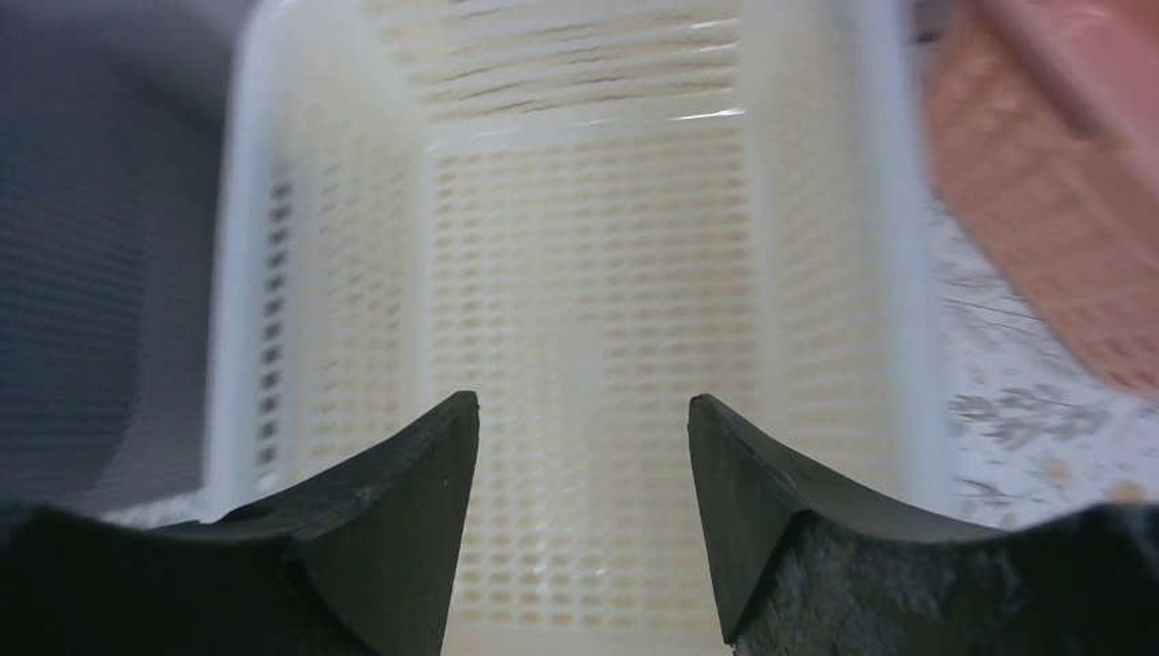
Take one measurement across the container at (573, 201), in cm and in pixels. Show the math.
Real size ≈ 26.7 cm
Edge pixels: (213, 327), (934, 327)
Apparent size = 934 − 213 = 721 px
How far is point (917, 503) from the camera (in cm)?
18.5
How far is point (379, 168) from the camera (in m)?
0.312
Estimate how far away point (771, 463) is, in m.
0.096
